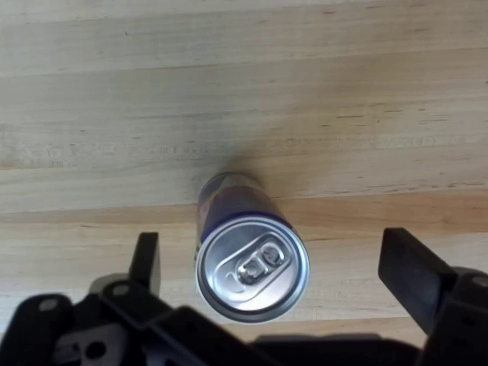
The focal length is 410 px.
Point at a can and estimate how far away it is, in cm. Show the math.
Pixel: (252, 257)
Edge pixels: (197, 247), (304, 247)
Span in the image = 304 - 197 = 107 px
True span ≈ 4.8 cm
Distance = focal length × true span / span in the image = 410 × 4.8 / 107 = 18.4 cm
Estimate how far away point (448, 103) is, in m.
0.297
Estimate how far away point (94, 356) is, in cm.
10.7
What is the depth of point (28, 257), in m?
0.329
